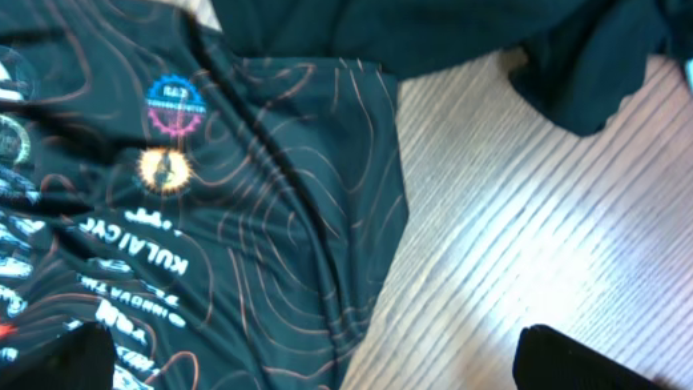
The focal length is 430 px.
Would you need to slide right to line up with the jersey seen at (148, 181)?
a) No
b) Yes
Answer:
a) No
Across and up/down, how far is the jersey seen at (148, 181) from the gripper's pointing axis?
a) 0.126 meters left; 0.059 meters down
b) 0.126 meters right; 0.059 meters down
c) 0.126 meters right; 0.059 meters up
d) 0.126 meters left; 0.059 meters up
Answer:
a) 0.126 meters left; 0.059 meters down
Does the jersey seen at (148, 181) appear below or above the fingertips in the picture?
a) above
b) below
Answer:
a) above
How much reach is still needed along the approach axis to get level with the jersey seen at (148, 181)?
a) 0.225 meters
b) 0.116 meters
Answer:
a) 0.225 meters
